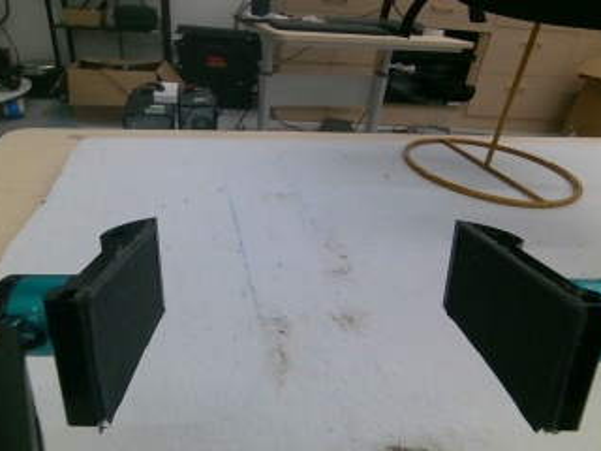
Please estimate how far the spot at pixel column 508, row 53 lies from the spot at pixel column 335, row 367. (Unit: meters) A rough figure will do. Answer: 3.02 meters
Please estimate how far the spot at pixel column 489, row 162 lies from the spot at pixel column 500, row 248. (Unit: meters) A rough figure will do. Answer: 0.36 meters
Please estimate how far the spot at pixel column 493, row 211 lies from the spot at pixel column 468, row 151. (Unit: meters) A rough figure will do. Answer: 0.14 meters
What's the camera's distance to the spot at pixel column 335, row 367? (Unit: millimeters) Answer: 183 millimeters
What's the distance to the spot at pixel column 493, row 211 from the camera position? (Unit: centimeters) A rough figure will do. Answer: 34 centimeters
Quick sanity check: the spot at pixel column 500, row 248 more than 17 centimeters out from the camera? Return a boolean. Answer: false
